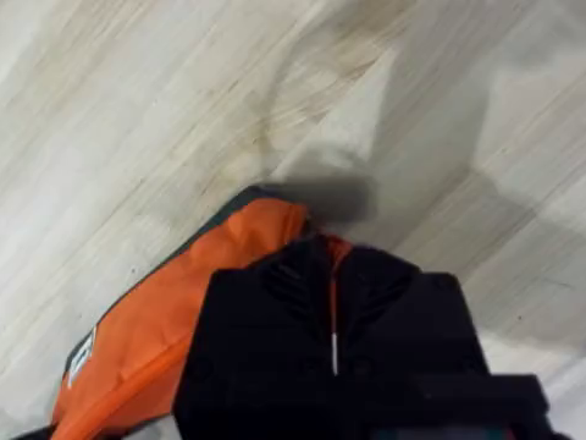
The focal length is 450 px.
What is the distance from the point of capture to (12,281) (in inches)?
14.36

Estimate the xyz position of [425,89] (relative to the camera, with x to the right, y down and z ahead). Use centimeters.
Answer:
(8.1, -7.9, 26.5)

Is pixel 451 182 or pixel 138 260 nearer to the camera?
pixel 451 182

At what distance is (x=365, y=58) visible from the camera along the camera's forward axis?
27.0cm

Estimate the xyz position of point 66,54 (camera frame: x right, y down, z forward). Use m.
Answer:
(-0.153, -0.113, 0.316)

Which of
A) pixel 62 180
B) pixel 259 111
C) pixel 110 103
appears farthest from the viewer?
pixel 62 180

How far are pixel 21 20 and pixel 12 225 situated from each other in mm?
147

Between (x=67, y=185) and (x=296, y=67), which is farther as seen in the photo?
(x=67, y=185)

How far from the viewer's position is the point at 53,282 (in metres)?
0.356

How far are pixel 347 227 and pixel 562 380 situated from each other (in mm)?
173

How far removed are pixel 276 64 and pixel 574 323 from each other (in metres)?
0.251

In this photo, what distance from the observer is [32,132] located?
1.097 feet

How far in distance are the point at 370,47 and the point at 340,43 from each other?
0.062ft

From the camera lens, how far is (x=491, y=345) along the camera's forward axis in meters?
0.286

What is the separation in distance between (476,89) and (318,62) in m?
0.098

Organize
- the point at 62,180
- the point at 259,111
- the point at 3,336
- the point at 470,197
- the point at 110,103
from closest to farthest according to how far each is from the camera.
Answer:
1. the point at 470,197
2. the point at 259,111
3. the point at 110,103
4. the point at 62,180
5. the point at 3,336

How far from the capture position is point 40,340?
370 millimetres

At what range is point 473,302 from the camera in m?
0.283

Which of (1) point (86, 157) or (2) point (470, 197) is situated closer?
(2) point (470, 197)

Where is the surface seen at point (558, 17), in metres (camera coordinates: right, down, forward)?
(0.151, -0.116, 0.241)

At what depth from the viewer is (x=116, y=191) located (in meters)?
0.328

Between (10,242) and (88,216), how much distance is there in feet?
0.234

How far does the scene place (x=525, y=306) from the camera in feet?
0.905
